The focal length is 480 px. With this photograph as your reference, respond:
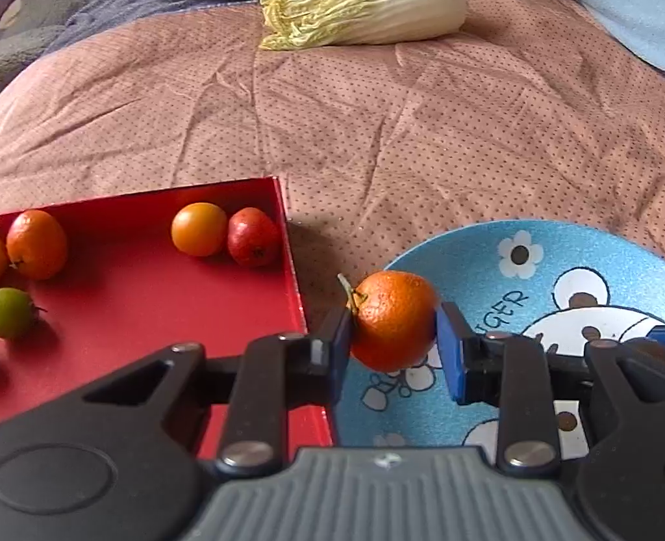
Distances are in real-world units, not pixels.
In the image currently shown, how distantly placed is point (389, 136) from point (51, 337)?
264 millimetres

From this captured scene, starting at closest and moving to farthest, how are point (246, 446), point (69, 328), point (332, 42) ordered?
point (246, 446) < point (69, 328) < point (332, 42)

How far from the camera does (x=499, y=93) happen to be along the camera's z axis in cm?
35.9

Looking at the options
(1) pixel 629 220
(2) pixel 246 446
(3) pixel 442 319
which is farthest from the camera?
(1) pixel 629 220

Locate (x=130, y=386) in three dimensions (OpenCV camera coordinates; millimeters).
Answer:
(-40, 24, 87)

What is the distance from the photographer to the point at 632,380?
3.23 inches

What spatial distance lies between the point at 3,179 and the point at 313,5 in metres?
0.328

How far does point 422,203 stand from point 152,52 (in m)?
0.336

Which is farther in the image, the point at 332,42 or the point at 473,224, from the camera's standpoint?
the point at 332,42

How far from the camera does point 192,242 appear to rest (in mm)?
257

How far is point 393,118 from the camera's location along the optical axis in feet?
1.157

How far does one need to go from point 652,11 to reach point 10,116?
652 millimetres

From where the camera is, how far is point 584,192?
28.6 centimetres

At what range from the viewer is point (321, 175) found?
31.8 centimetres

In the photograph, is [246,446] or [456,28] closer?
[246,446]

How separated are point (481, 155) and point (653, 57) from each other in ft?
0.858

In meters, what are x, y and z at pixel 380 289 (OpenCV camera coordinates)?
(0.015, 0.006, 0.152)

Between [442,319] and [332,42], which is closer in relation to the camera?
[442,319]

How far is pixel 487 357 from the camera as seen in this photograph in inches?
4.30

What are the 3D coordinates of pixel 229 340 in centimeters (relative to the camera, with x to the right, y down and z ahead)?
(-5.1, 3.5, 23.5)

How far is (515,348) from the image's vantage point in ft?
0.336

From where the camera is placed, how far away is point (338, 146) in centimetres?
33.8

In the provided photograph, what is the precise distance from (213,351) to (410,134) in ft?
0.692
